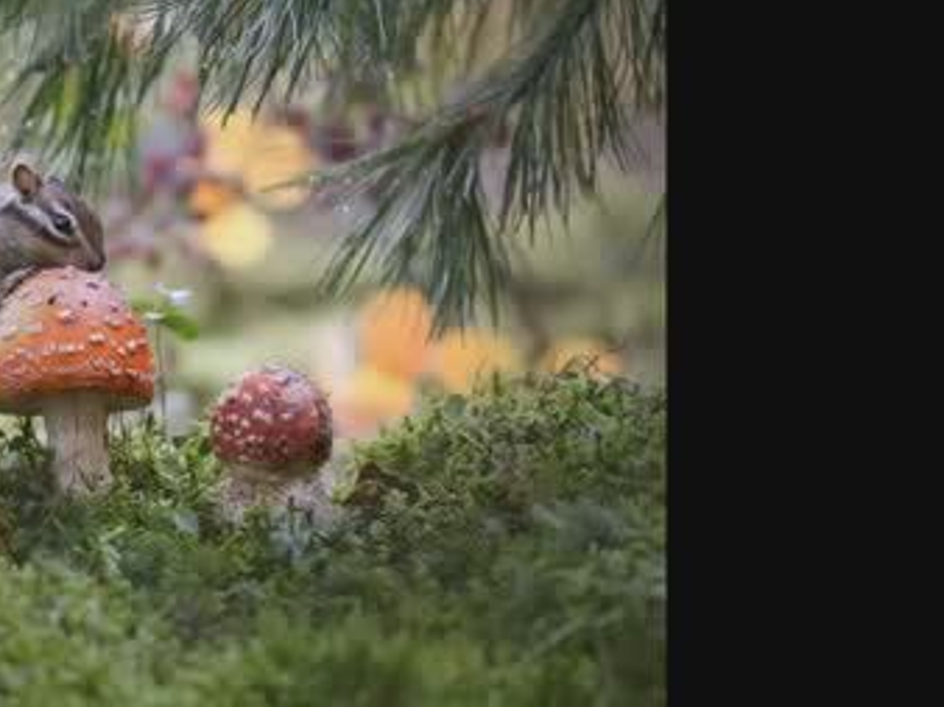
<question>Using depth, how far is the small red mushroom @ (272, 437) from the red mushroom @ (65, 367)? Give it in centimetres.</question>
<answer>7.7 centimeters</answer>
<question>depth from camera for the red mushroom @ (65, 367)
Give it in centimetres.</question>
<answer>103.2 centimeters</answer>
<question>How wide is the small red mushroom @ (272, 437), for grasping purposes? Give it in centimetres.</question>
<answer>4.2 centimeters</answer>
